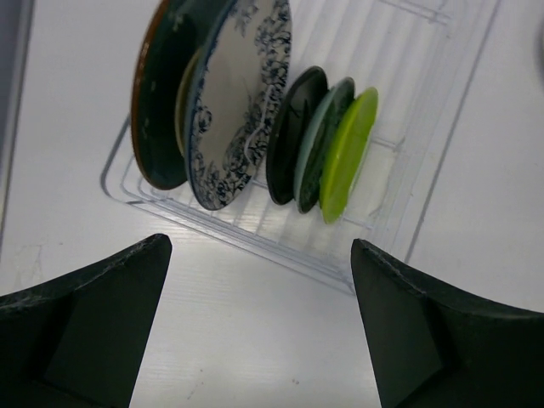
Which is farther from the robot gripper's fingertips: the white-blue floral plate near x=240, y=76, or the lime green plate near x=350, y=142?
(a) the lime green plate (b) the white-blue floral plate
b
Is the small dark plate near x=308, y=89 farther from the gripper's fingertips than 30 cm, taking the shortest straight path?
(a) No (b) Yes
a
